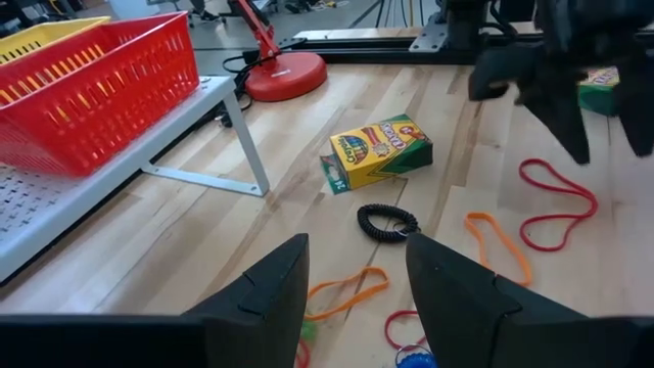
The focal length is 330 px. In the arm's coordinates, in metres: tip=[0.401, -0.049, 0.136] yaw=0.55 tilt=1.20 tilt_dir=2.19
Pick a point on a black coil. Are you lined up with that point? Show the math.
Black coil: pixel (386, 221)
Going straight down, the gripper lands: below the picture
Gap right in the picture ~ 0.018 m
Gap up in the picture ~ 0.146 m
Picture right, in the arm's axes = (cos(yaw), sin(yaw)) = (cos(0.55), sin(0.55)) = (0.853, 0.523)
Picture up, in the arm's axes = (-sin(yaw), cos(yaw)) = (-0.523, 0.853)
Move = gap right * picture right + gap up * picture up = 0.018 * (0.853, 0.523) + 0.146 * (-0.523, 0.853) = (-0.061, 0.134) m
Goal = tip + move = (0.401, -0.049) + (-0.061, 0.134) = (0.340, 0.085) m
Length of the move = sqrt((-0.061)**2 + 0.134**2) = 0.147 m
Lined up (within 0.02 m)? 0.147 >= 0.02, so no
